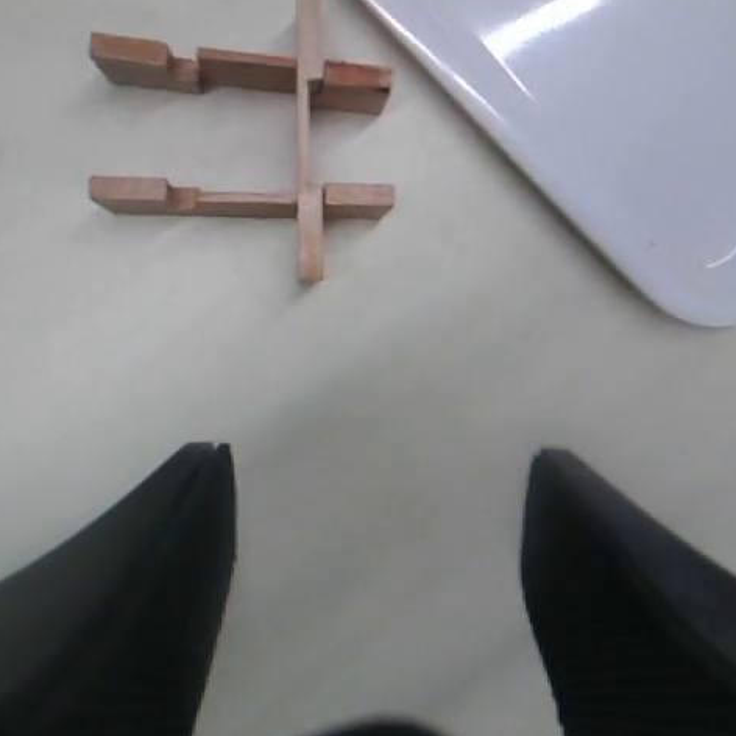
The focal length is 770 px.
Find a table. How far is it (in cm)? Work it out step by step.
Position in the image: (362, 353)
Opposite edges: (391, 44), (391, 711)
Apparent size = 711 - 44 = 667 px
True size ≈ 19.2 cm
Depth = focal length × true size / apparent size = 770 × 19.2 / 667 = 22.2 cm
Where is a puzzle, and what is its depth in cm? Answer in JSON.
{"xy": [301, 142], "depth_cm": 19.9}
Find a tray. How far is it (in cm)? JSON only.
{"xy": [641, 134], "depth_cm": 22.8}
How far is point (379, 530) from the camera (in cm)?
22.3
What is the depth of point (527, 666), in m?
0.229
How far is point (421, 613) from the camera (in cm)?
22.5
